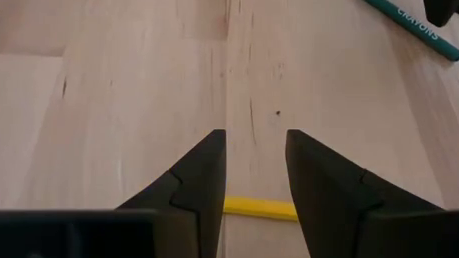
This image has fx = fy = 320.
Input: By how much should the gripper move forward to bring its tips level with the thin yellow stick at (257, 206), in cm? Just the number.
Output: 2.6
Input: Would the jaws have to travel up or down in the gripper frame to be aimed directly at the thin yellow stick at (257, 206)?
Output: down
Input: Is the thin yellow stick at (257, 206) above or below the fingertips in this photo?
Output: below
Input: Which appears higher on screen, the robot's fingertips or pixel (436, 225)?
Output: the robot's fingertips
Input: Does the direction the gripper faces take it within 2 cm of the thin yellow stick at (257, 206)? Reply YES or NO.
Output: NO
